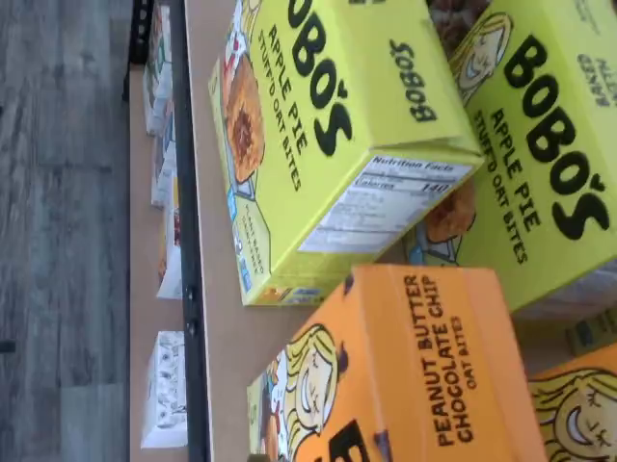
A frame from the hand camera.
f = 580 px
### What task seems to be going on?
Boxes of snacks seem to be being handled or arranged on a shelf.

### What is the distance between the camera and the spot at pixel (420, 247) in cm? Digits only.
33.9

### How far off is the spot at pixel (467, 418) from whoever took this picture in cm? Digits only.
15.4

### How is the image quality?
The image is fairly well lit but a little soft, with the main printed text still readable.

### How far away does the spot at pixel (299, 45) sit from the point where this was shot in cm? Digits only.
23.6

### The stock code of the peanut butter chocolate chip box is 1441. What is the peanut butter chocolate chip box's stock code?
Its stock code is 1441.

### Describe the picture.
Yellow-green and orange boxes of Bobo's oat bites stand on a brown surface with a dark edge, with more packages and a grey wood-look floor to the left.

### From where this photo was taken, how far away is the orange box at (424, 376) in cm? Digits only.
15.7

